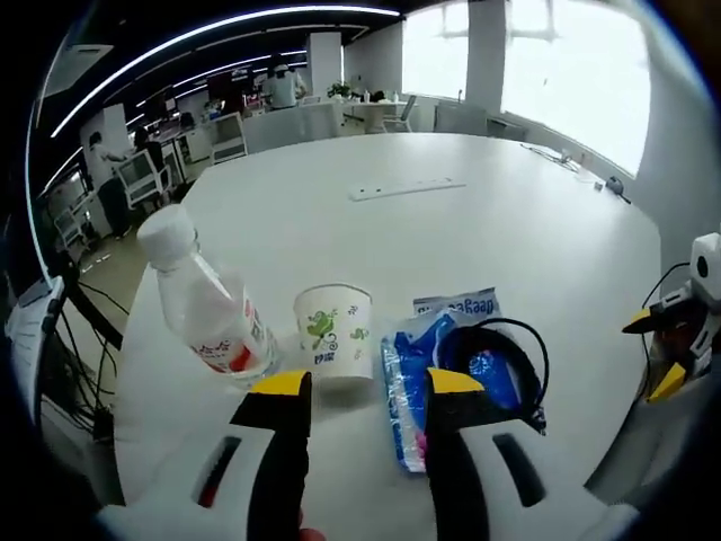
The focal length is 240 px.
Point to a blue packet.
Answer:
(419,378)

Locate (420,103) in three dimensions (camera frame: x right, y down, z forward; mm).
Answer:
(858, -2671, 3098)

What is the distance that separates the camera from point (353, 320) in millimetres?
186

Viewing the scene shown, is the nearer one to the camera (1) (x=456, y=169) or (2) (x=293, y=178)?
(2) (x=293, y=178)

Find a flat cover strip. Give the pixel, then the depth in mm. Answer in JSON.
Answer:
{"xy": [406, 188], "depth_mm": 489}

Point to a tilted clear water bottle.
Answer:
(208, 304)

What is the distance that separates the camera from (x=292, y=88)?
191.5 centimetres

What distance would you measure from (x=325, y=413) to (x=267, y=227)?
1.056 feet

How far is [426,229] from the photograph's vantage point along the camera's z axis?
0.377 meters

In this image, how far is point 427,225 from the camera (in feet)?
1.263

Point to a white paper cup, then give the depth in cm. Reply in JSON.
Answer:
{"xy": [335, 335], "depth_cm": 17.3}

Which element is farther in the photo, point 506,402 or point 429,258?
point 429,258

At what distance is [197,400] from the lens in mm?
168

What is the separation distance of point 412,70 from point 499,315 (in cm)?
454.0

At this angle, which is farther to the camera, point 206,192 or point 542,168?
point 542,168

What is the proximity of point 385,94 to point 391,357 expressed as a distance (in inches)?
154.21

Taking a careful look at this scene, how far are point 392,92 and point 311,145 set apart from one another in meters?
3.133

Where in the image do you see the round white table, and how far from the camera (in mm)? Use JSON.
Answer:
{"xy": [507, 237], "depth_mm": 367}

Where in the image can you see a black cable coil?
(505, 363)

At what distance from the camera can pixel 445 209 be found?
0.430 meters

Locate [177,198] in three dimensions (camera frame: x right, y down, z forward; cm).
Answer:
(-256.1, -93.7, 233.7)

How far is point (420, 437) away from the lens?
0.144 m

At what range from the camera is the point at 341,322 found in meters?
0.181
